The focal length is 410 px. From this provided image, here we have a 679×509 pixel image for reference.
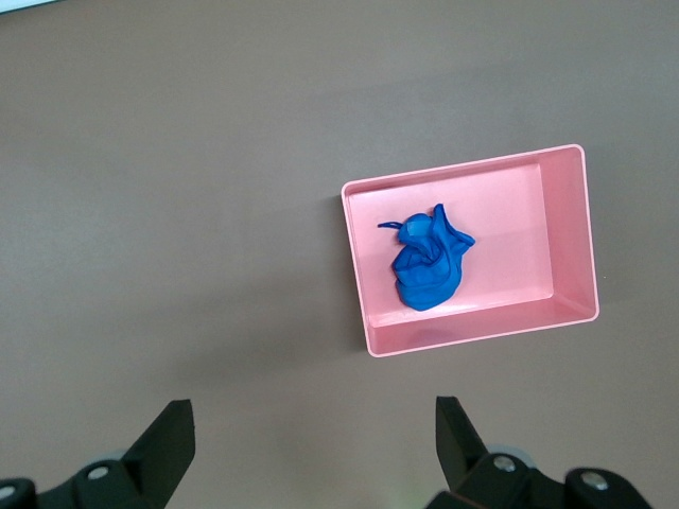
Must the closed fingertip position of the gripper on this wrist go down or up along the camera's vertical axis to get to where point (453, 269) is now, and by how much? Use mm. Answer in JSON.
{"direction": "up", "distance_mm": 40}

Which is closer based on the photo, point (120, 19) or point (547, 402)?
point (120, 19)

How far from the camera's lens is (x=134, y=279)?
2.121 feet

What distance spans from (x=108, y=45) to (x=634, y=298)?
900 millimetres

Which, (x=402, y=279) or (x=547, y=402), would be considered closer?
(x=402, y=279)

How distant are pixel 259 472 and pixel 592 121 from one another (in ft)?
2.543

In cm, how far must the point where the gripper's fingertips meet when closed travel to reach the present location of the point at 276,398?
54.7

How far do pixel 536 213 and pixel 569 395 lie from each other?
1.008 ft

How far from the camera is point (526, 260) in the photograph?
25.35 inches

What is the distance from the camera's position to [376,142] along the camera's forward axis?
0.620 metres

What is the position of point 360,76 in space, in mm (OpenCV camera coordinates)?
(27, -266, 607)

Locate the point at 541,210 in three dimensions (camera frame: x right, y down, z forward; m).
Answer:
(0.309, -0.071, 0.634)

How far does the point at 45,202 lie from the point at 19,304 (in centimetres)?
17.3

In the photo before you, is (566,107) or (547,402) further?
(547,402)

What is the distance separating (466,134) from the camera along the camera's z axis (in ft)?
2.029

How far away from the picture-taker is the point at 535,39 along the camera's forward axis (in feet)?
1.971

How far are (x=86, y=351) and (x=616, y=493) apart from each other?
0.751 metres

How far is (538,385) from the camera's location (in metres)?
0.671

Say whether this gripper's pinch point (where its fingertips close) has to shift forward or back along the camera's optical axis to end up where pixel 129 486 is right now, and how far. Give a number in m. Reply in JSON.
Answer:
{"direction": "back", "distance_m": 0.064}

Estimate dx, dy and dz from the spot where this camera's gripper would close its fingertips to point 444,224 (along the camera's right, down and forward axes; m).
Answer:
(0.161, -0.107, 0.442)

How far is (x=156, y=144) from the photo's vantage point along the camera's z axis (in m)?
0.620

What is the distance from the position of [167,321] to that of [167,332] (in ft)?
0.058

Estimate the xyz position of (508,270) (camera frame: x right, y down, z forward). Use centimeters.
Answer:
(26.3, 2.3, 64.6)

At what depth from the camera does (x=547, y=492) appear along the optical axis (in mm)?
100

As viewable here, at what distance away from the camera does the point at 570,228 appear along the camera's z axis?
57.9cm
